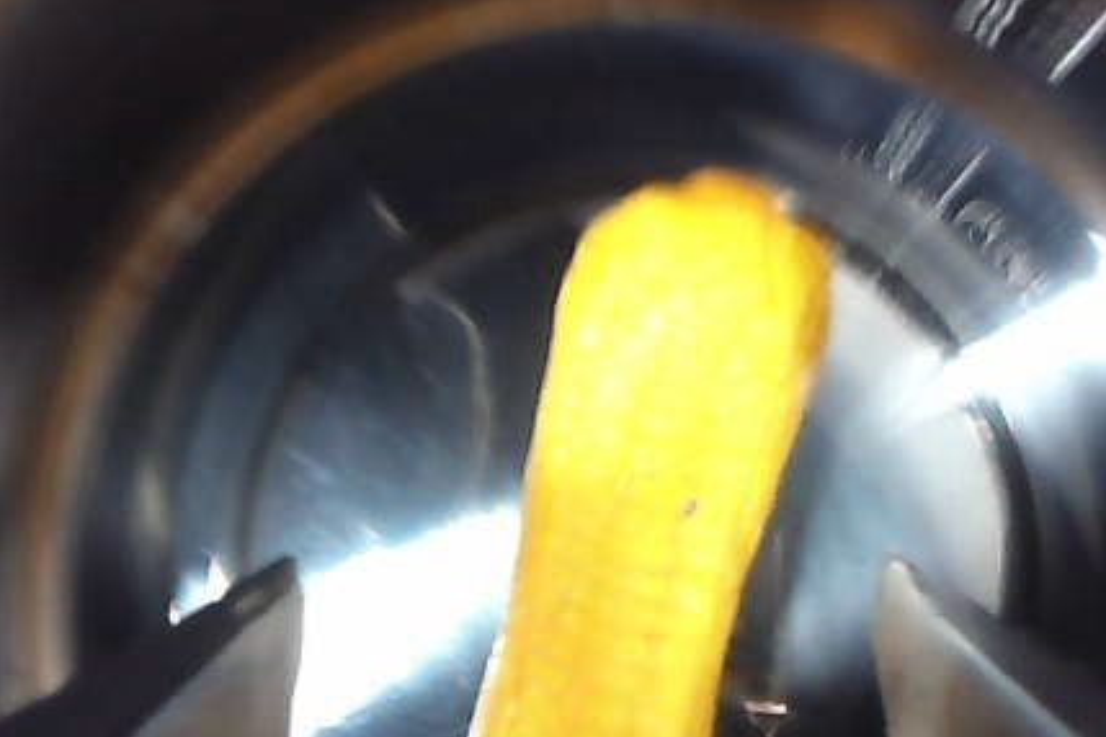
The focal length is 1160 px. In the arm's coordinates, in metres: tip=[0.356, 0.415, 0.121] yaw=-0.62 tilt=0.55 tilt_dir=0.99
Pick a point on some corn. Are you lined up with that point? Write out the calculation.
Corn: at (648, 570)
Where the gripper would land: (593, 585)
Offset right in the image ≈ 0.007 m
Offset up in the image ≈ 0.002 m
Image right, in the arm's axes = (cos(yaw), sin(yaw)) = (cos(-0.62), sin(-0.62)) = (0.814, -0.581)
Image up, in the arm's axes = (-sin(yaw), cos(yaw)) = (0.581, 0.814)
Move = offset right × image right + offset up × image up = 0.007 × (0.814, -0.581) + 0.002 × (0.581, 0.814) = (0.007, -0.002) m
Goal = tip + move = (0.356, 0.415) + (0.007, -0.002) = (0.363, 0.413) m
Length of the move = √(0.007² + (-0.002)²) = 0.007 m
Lined up (within 0.02 m)? 0.007 < 0.02, so yes
